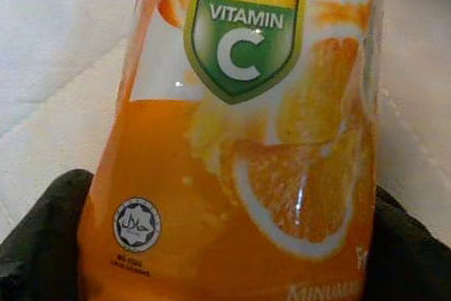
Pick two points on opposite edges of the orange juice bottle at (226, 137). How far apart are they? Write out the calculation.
Actual size ~ 4.4 cm
Endpoints: (114, 125), (374, 155)
Size in the image = sqrt((374 - 114)**2 + (155 - 125)**2) = 262 px
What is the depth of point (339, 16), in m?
0.064
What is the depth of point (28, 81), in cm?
12.1
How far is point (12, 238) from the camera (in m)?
0.068
